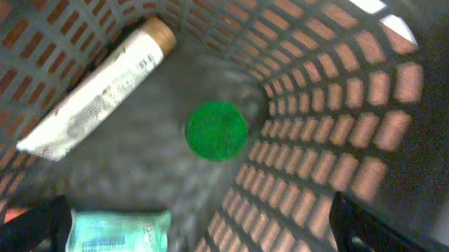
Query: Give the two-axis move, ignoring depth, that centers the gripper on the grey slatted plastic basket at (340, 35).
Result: 113mm to the right, 38mm up
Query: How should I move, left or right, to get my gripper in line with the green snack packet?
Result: left
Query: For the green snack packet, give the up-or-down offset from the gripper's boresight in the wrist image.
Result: 198mm down
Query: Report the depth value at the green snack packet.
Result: 316mm
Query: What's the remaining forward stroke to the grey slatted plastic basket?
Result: 148mm
